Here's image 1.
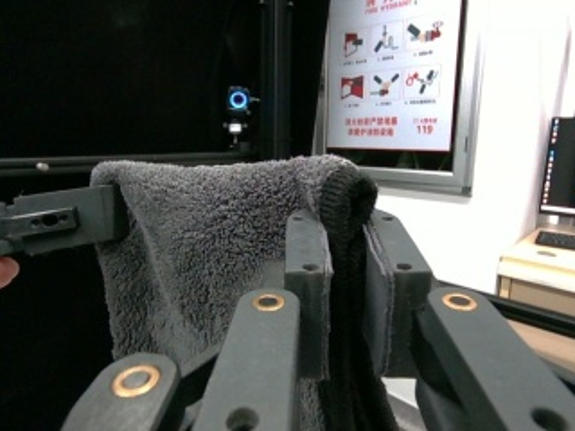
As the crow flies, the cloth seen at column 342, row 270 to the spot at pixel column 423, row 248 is 132.9cm.
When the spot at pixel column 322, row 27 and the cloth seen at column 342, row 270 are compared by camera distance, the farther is the spot at pixel column 322, row 27.
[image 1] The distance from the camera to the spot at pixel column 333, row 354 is 9.1cm.
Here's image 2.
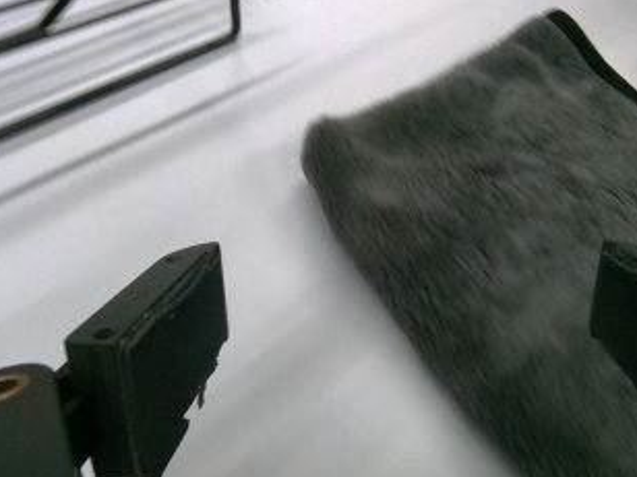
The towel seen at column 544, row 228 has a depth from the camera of 15.5cm.
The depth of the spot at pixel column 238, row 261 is 16.2cm.
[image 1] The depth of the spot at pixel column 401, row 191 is 136.7cm.
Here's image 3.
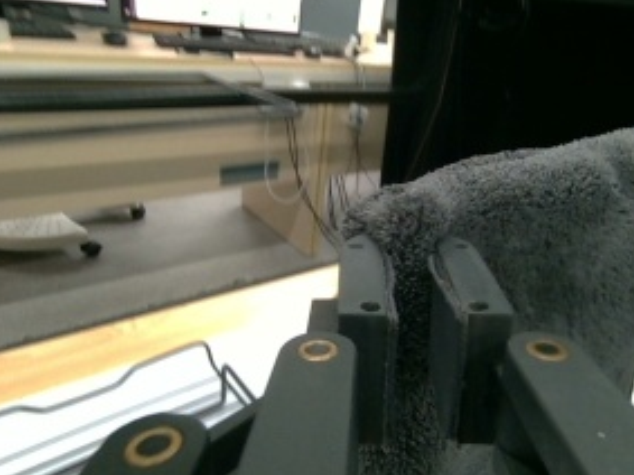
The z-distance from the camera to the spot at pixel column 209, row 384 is 43.6cm.
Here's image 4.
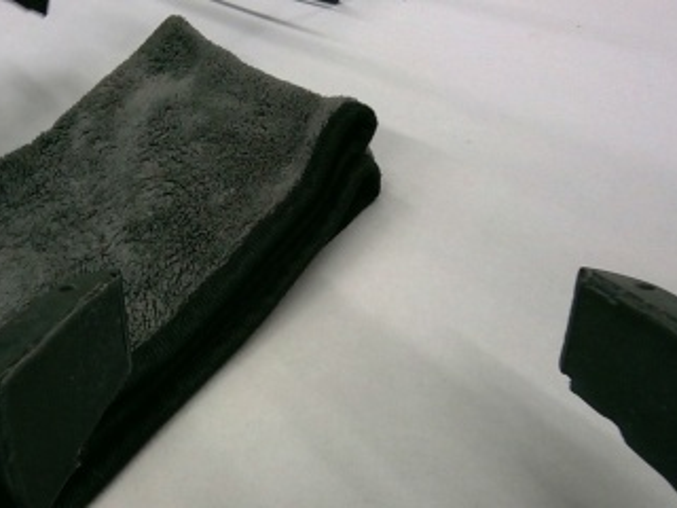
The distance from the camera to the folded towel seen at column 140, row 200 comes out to 16.4cm.
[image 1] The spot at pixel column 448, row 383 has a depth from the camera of 6.5cm.
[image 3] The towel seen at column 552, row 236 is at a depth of 13.2cm.
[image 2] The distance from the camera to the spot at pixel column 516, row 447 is 13.0cm.
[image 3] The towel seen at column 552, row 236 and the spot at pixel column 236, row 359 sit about 38.2cm from each other.
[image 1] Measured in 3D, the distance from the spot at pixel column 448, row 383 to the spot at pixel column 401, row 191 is 136.0cm.
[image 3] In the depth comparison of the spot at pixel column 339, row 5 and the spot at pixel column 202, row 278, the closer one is the spot at pixel column 202, row 278.
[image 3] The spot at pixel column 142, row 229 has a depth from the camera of 203.5cm.
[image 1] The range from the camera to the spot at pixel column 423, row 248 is 133.7cm.
